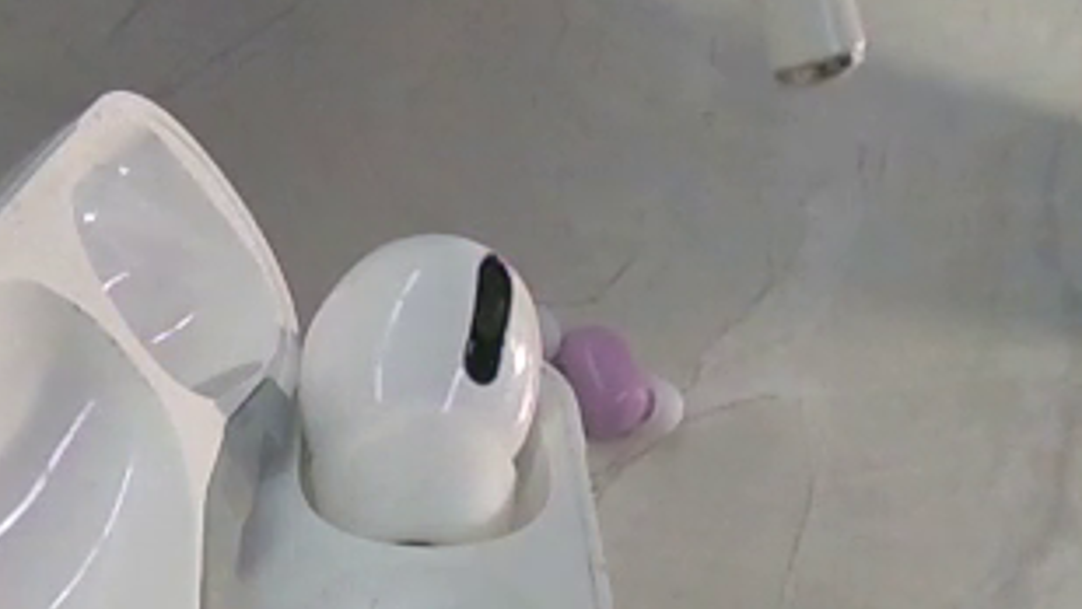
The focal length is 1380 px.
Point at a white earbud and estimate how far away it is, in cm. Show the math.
Position in the image: (418, 383)
Opposite edges: (303, 377), (533, 400)
Size in pixels = √((533 − 303)² + (400 − 377)²) = 231 px
Actual size ≈ 1.4 cm
Distance = focal length × actual size ÷ size in pixels = 1380 × 1.4 ÷ 231 = 8.4 cm
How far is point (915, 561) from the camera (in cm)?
27.9
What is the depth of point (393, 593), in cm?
7.1
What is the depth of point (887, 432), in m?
0.293
